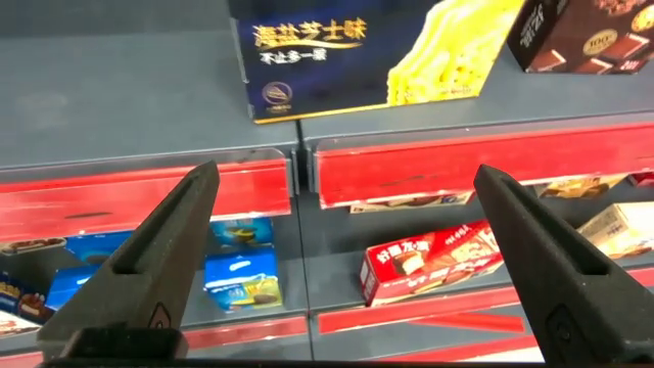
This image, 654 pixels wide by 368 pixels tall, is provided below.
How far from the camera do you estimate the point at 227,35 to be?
278 millimetres

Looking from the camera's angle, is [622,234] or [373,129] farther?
[622,234]

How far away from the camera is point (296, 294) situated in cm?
56.1

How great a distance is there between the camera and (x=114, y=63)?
0.843 ft

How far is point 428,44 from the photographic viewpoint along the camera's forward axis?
0.663 ft

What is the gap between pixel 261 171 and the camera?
0.708 ft

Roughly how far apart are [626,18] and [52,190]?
0.39 meters

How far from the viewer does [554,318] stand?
0.272ft

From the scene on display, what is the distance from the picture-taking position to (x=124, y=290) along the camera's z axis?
0.231 ft

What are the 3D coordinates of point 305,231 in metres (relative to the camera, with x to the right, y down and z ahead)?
(-0.039, 0.089, 0.621)

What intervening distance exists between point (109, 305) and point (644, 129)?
332 mm

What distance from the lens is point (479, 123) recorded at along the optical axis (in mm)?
230

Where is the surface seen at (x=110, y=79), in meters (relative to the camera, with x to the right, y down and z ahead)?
(-0.161, -0.078, 0.248)

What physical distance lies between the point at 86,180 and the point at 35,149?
1.66 inches

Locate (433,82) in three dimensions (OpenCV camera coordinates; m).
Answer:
(0.073, -0.069, 0.225)

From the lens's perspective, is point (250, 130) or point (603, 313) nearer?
point (603, 313)

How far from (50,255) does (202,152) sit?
1.706ft

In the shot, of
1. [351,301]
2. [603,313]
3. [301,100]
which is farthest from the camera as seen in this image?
[351,301]

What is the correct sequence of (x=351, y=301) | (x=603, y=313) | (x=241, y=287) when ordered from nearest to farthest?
(x=603, y=313) < (x=241, y=287) < (x=351, y=301)

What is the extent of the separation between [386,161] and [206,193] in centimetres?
14.0

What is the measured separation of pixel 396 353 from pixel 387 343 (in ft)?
0.07

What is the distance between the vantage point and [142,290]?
71 millimetres

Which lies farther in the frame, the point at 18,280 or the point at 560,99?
the point at 18,280
